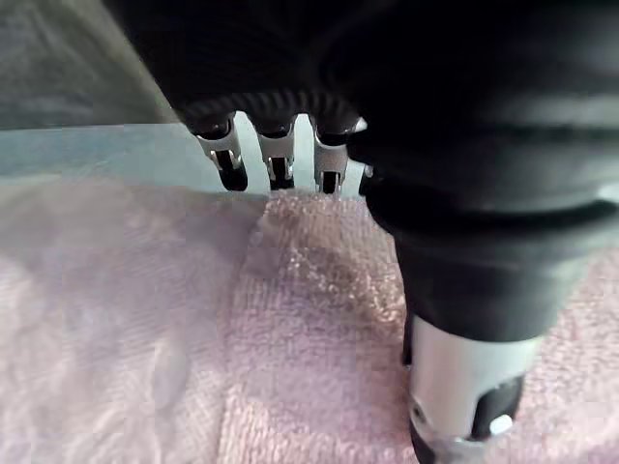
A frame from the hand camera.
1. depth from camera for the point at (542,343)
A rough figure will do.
The depth is 0.10 m.
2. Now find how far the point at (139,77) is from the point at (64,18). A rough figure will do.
About 0.03 m, straight-line.
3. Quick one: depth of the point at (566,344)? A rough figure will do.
Looks like 0.10 m.
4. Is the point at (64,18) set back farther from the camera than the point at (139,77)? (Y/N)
N
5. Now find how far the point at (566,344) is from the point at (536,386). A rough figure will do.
I get 0.02 m.
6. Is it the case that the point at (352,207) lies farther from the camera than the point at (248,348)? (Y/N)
Y
